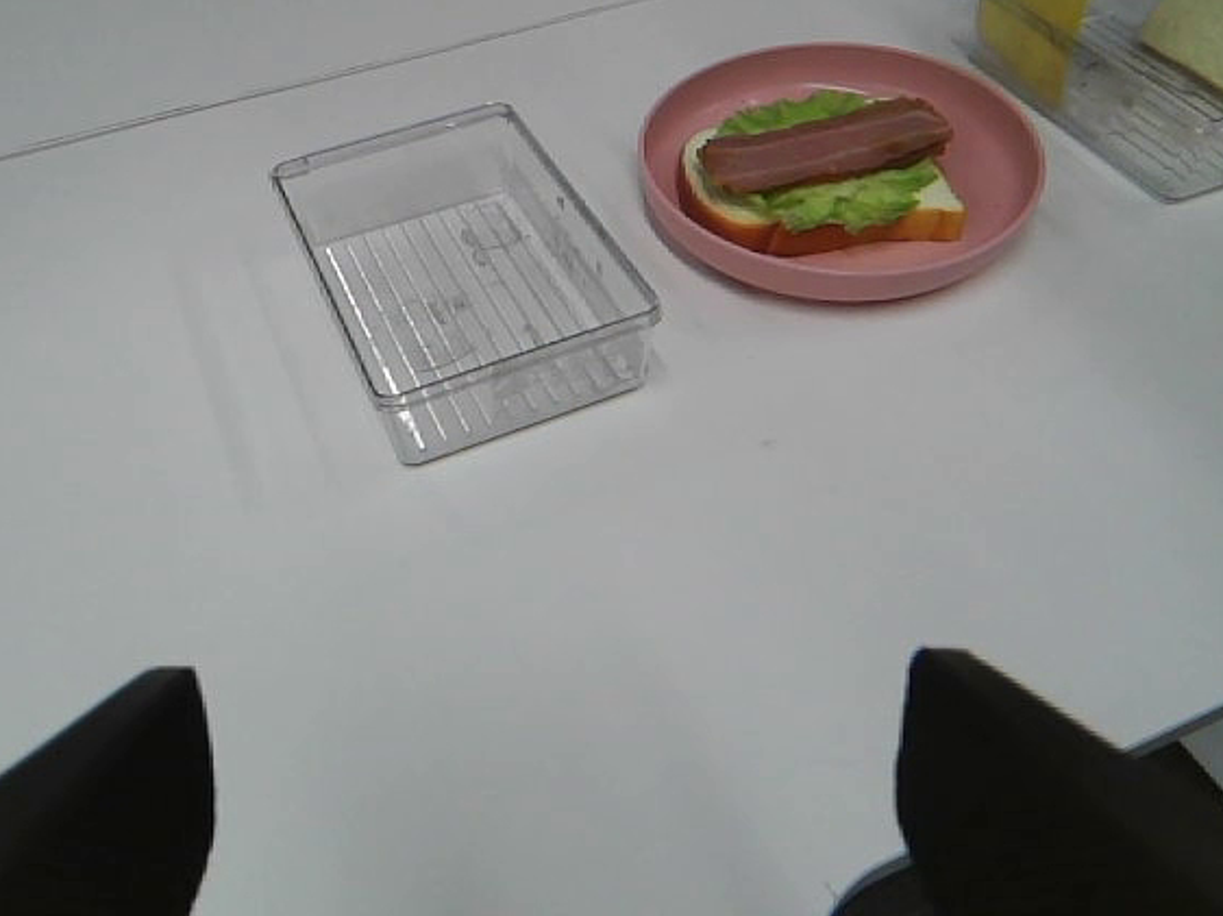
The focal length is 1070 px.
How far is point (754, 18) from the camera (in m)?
0.73
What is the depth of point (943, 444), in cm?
47.0
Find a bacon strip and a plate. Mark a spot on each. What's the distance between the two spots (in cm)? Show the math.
Bacon strip: pixel (891, 133), depth ≈ 56.5 cm
Plate: pixel (993, 162), depth ≈ 58.1 cm
Offset across the image ≈ 6.1 cm
Depth offset = 58.1 - 56.5 = 1.6 cm
Straight-line distance = sqrt(offset across the image^2 + depth offset^2) = sqrt(6.1^2 + 1.6^2) = 6.3 cm
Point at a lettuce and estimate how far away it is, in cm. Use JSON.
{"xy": [878, 199], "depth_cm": 54.7}
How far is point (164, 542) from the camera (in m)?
0.45
